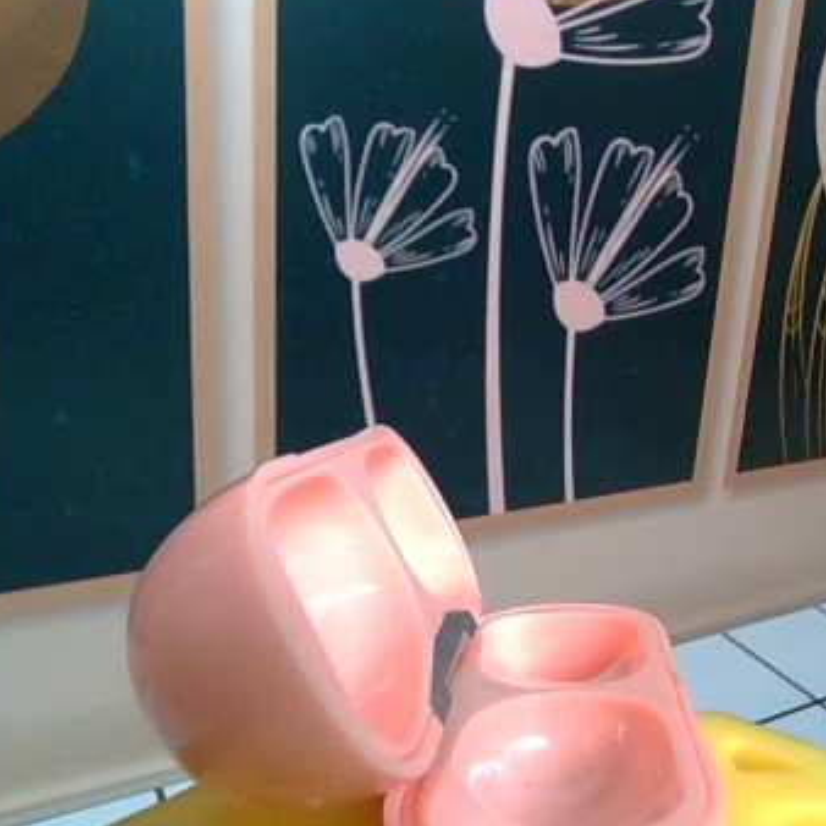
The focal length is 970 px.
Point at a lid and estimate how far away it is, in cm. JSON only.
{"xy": [296, 595], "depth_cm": 6.3}
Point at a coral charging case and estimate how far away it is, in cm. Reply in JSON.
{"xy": [318, 656], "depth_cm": 6.2}
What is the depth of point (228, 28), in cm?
45.8
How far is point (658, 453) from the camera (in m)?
0.686
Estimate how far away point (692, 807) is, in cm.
6.3
